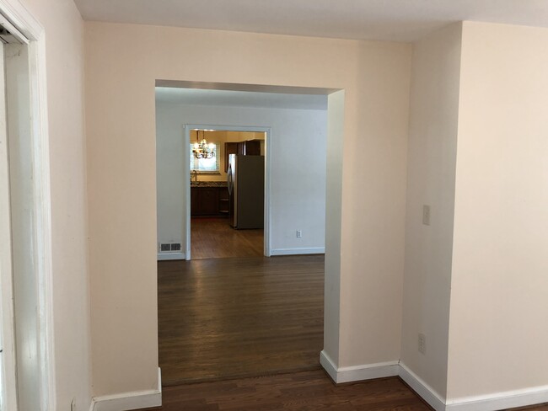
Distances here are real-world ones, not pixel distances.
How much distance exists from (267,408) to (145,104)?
1.99m

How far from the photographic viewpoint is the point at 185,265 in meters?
6.40

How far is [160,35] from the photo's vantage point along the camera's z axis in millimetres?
2523

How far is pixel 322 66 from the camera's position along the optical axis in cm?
278

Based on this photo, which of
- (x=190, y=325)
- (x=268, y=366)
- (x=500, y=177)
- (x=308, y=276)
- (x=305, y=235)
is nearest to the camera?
(x=500, y=177)

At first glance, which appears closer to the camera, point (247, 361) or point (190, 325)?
point (247, 361)

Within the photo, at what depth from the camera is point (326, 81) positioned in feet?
9.18

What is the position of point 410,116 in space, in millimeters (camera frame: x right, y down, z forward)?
(912, -596, 2914)

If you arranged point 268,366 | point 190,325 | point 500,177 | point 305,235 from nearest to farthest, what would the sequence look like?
point 500,177 < point 268,366 < point 190,325 < point 305,235

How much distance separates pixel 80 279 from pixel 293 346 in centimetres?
194

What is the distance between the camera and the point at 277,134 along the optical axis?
700cm

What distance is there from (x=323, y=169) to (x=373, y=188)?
171 inches

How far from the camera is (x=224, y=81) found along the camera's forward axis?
2.63 meters

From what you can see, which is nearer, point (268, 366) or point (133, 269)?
point (133, 269)

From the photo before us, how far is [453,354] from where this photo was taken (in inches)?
102

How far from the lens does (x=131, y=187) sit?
2553 mm

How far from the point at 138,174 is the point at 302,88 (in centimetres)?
116

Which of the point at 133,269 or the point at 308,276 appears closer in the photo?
the point at 133,269

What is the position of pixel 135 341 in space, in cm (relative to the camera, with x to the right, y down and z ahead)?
(-84, 83, 264)

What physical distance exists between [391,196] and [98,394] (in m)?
2.23

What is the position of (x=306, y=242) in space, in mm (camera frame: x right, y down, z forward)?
(543, 614, 7281)

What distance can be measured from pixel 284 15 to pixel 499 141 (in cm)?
143

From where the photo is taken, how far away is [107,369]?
103 inches
